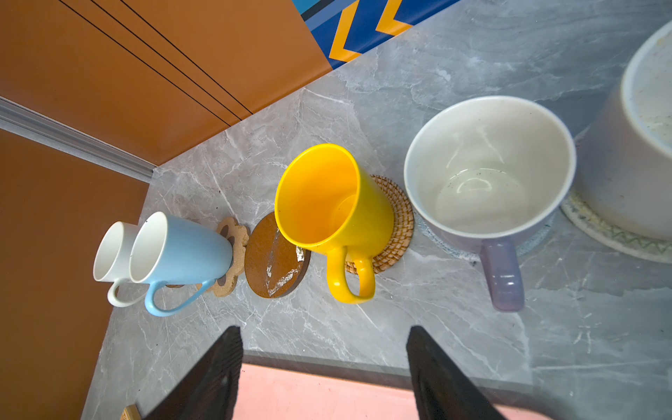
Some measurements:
**What's the z-distance of the point at column 216, row 15 from the camera, in millimeters? Format: JSON**
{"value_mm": 344}

**farther from camera: the point at column 482, row 145 or the point at column 373, row 26? Format: JSON**
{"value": "point at column 373, row 26"}

**how far away is the point at column 335, row 195 from the camera in this shot
(in millimeters) Format: JSON**
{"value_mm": 261}

**From where this photo was taken, how far away is the point at column 390, row 68, in millimeters? Format: JSON**
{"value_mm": 325}

